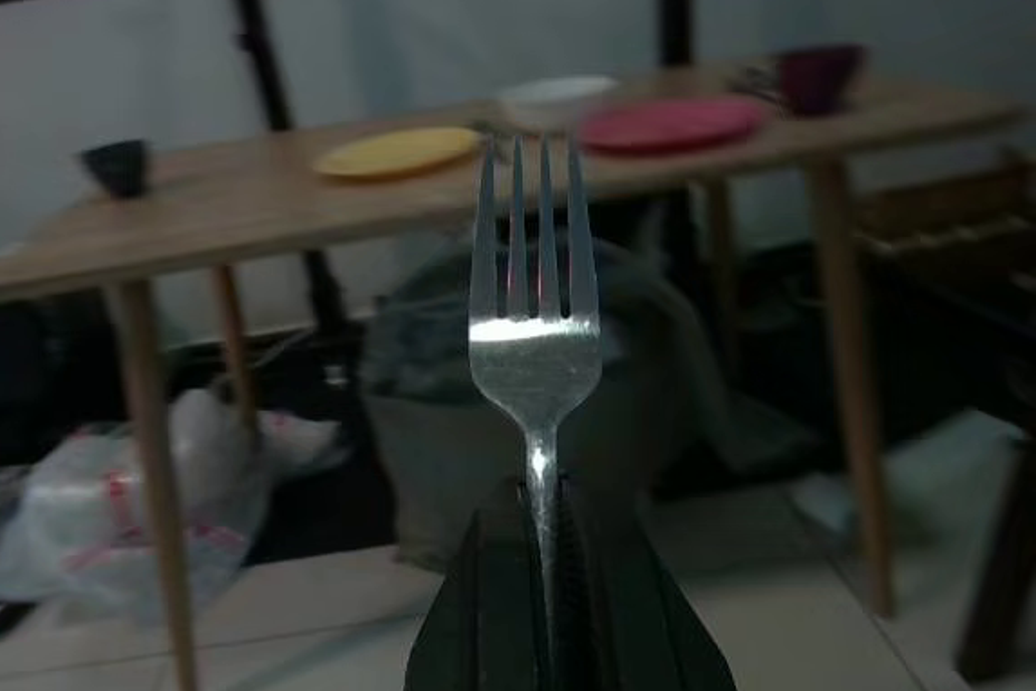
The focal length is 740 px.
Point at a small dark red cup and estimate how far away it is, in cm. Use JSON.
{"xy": [816, 66], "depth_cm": 75.0}
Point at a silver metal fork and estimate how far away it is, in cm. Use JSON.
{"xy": [536, 357], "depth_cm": 11.6}
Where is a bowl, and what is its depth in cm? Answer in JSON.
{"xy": [548, 104], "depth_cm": 87.3}
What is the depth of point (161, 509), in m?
0.905
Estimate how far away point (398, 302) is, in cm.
109.8
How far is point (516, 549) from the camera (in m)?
0.085
